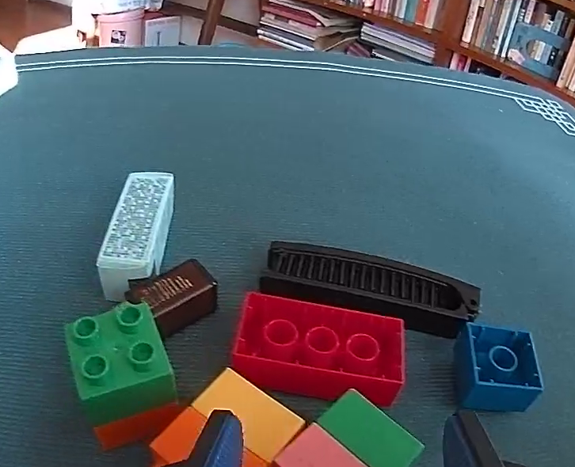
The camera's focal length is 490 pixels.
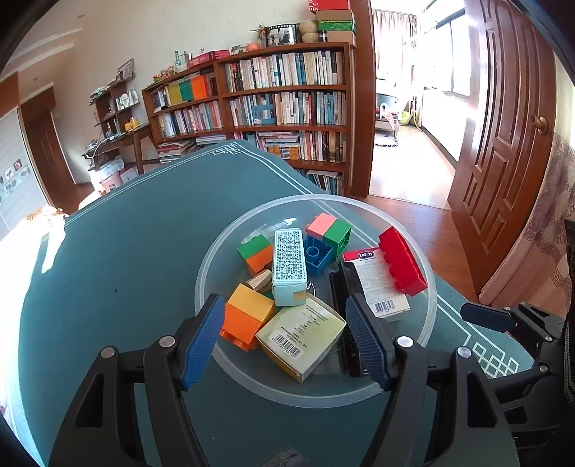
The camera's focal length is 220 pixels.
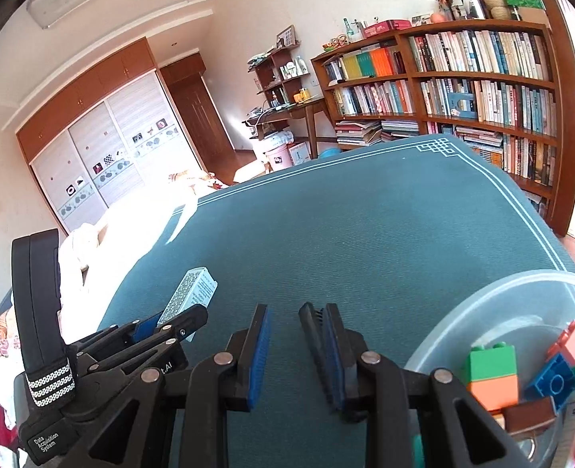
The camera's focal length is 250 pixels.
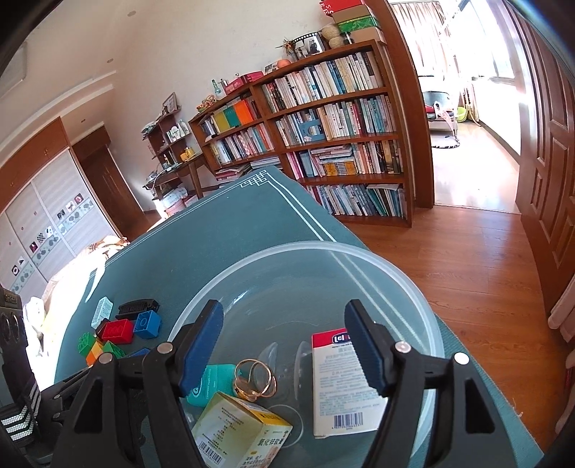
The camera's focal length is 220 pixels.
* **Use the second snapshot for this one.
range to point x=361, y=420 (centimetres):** 12.2
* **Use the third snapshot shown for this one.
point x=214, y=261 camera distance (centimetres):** 33.2
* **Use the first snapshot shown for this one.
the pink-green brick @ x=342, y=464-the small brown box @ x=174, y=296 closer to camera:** pink-green brick
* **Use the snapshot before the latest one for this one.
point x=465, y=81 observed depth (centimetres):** 77.1
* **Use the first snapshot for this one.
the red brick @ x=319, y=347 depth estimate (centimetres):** 18.2
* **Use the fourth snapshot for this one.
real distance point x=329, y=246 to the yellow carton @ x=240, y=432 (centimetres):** 15.9
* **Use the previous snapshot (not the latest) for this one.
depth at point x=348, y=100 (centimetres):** 155.7
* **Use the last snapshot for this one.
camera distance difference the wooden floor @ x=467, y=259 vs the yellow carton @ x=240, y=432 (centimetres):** 76.5
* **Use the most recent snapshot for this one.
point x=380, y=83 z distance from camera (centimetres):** 79.7
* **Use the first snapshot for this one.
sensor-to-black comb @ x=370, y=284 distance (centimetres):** 21.2
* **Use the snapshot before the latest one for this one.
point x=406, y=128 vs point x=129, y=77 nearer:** point x=406, y=128
